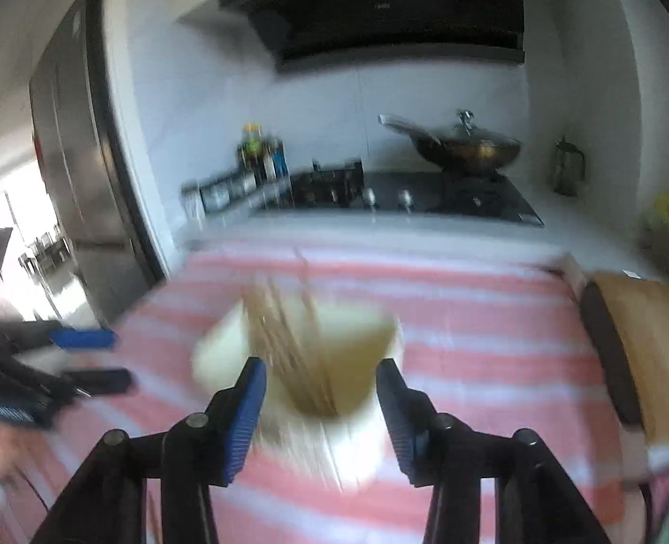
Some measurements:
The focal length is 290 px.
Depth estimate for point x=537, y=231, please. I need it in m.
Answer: roughly 0.517 m
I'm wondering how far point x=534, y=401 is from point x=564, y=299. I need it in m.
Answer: roughly 0.233 m
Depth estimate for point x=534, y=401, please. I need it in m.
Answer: roughly 0.261 m
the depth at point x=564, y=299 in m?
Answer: roughly 0.393 m
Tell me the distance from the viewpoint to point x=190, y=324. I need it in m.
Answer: roughly 0.475 m
